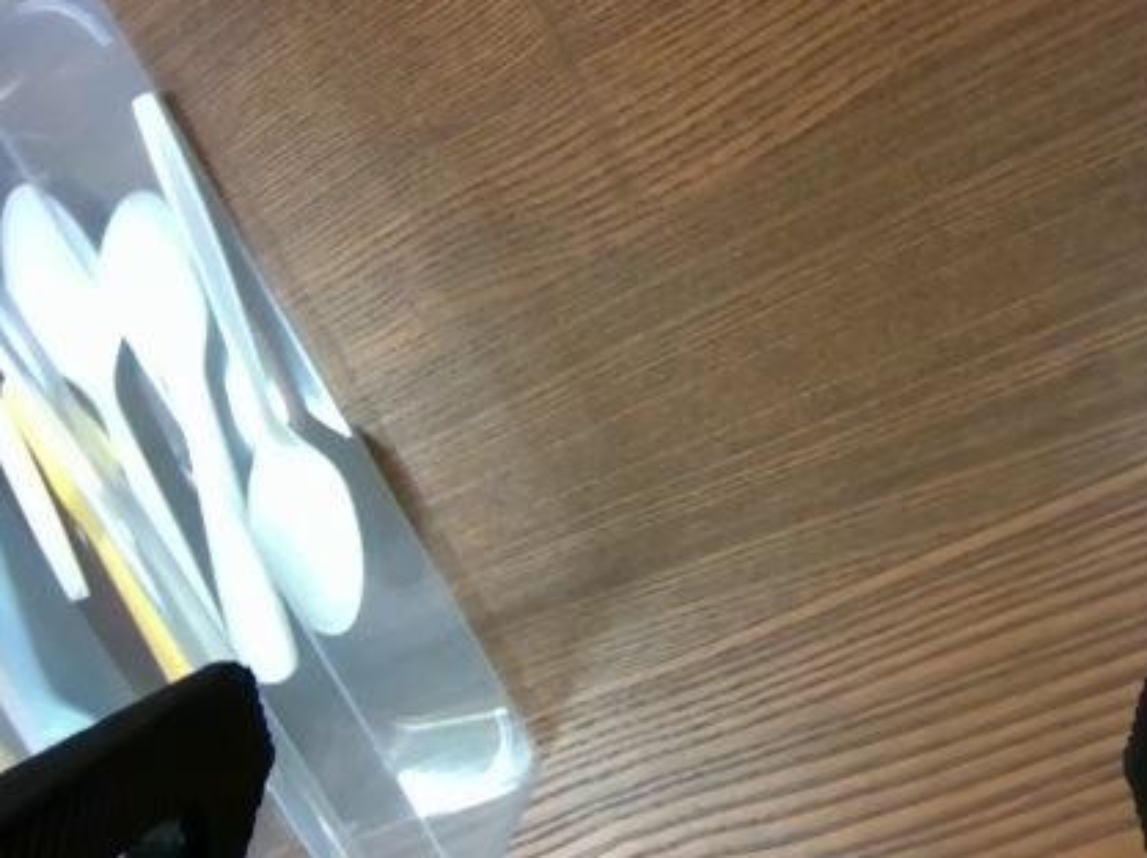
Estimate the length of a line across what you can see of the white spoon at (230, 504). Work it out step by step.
Real size ≈ 15.7 cm
Edge pixels: (118, 206), (292, 669)
Size in the image = √((292 - 118)² + (669 - 206)²) = 495 px
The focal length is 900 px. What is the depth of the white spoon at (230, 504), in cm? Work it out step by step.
Distance from the camera = focal length × real size / size in the image = 900 × 15.7 / 495 = 28.5 cm
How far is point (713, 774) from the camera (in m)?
0.282
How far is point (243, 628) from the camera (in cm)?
29.7
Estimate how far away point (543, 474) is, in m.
0.268
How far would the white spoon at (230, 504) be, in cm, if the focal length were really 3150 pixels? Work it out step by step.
Distance from the camera = focal length × real size / size in the image = 3150 × 15.7 / 495 = 99.9 cm
